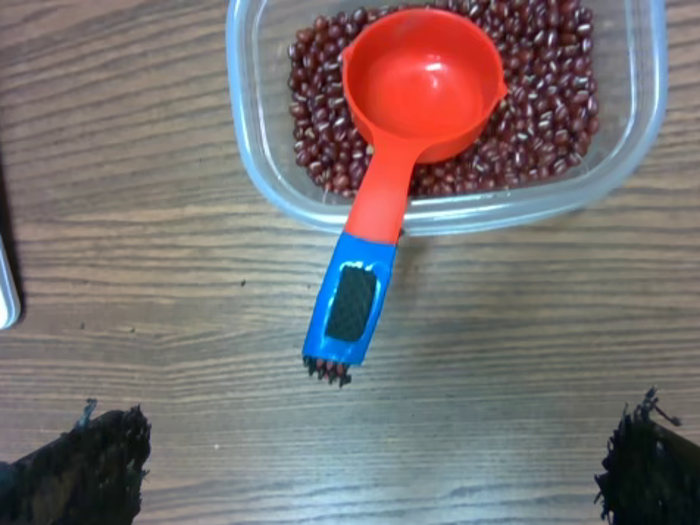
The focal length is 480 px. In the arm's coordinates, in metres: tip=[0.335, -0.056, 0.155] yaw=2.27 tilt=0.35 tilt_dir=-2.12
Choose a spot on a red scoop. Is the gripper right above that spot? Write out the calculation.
Red scoop: at (424, 72)
Where the gripper would land: (419, 298)
Offset right in the picture ≈ 0.002 m
Offset up in the picture ≈ 0.108 m
Picture right, in the arm's axes = (cos(yaw), sin(yaw)) = (cos(2.27), sin(2.27)) = (-0.644, 0.765)
Picture up, in the arm's axes = (-sin(yaw), cos(yaw)) = (-0.765, -0.644)
Move = offset right × picture right + offset up × picture up = 0.002 × (-0.644, 0.765) + 0.108 × (-0.765, -0.644) = (-0.084, -0.068) m
Goal = tip + move = (0.335, -0.056) + (-0.084, -0.068) = (0.251, -0.124) m
Length of the move = √((-0.084)² + (-0.068)²) = 0.108 m
Lined up (within 0.02 m)? 0.108 ≥ 0.02, so no
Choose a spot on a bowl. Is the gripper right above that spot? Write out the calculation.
Bowl: at (522, 208)
Where the gripper would land: (419, 298)
Offset right in the picture ≈ 0.041 m
Offset up in the picture ≈ 0.047 m
Picture right, in the arm's axes = (cos(yaw), sin(yaw)) = (cos(2.27), sin(2.27)) = (-0.644, 0.765)
Picture up, in the arm's axes = (-sin(yaw), cos(yaw)) = (-0.765, -0.644)
Move = offset right × picture right + offset up × picture up = 0.041 × (-0.644, 0.765) + 0.047 × (-0.765, -0.644) = (-0.062, 0.001) m
Goal = tip + move = (0.335, -0.056) + (-0.062, 0.001) = (0.273, -0.055) m
Length of the move = √((-0.062)² + 0.001²) = 0.062 m
Lined up (within 0.02 m)? 0.062 ≥ 0.02, so no
